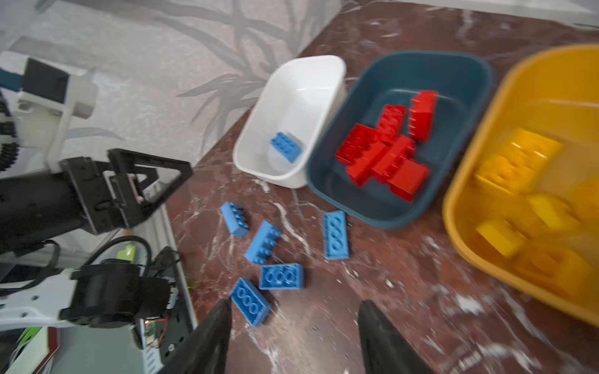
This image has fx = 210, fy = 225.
### Is my hand nearer to the red lego at 358,172 or to the white tub at 302,96?
the red lego

